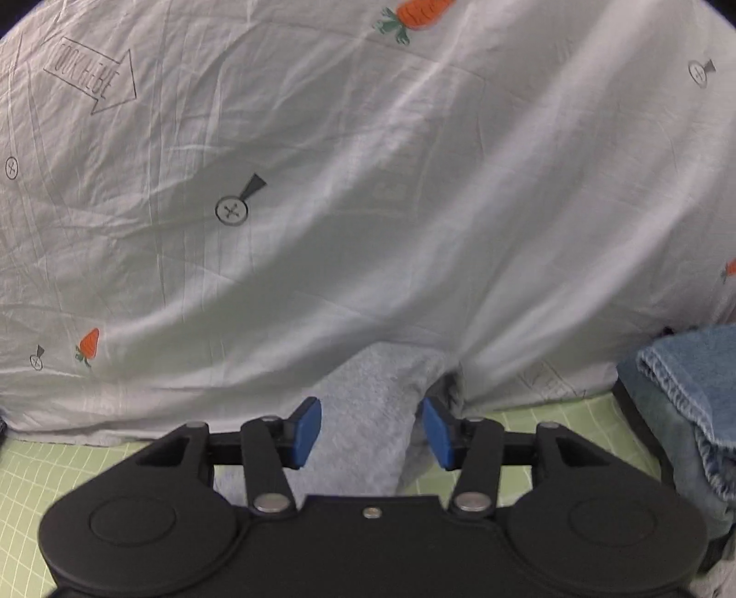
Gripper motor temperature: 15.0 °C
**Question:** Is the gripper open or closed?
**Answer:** The gripper is open.

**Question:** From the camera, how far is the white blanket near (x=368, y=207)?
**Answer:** 10.5 inches

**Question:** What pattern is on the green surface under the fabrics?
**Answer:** A grid of pale lines

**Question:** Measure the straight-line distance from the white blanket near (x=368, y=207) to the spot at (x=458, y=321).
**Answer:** 5.7 inches

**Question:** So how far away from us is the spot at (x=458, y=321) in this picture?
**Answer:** 13.2 inches

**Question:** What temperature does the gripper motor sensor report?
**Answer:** The gripper motor sensor reports 15.0 °C.

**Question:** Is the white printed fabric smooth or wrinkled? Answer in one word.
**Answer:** Wrinkled

